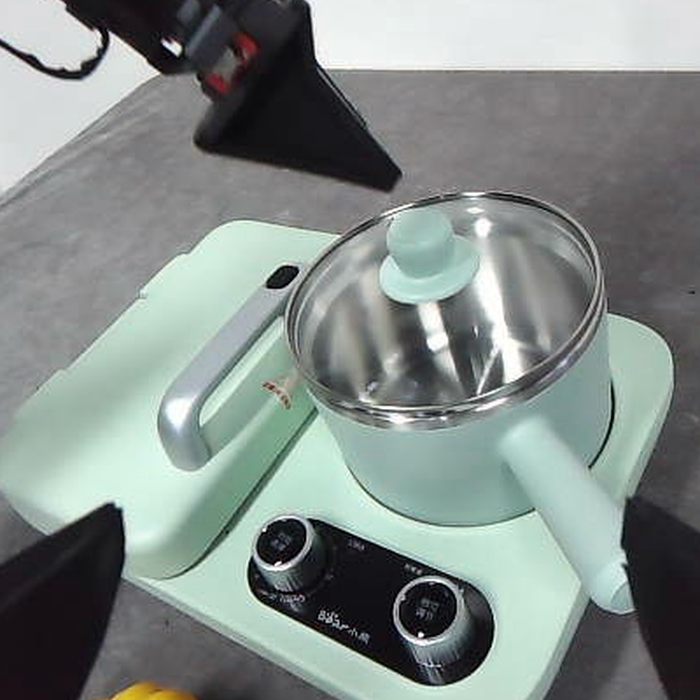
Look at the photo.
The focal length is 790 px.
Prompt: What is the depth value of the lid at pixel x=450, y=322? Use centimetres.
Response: 36.2

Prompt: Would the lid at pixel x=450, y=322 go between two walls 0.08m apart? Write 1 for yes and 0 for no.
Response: 0

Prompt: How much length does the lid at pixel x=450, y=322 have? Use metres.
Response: 0.150

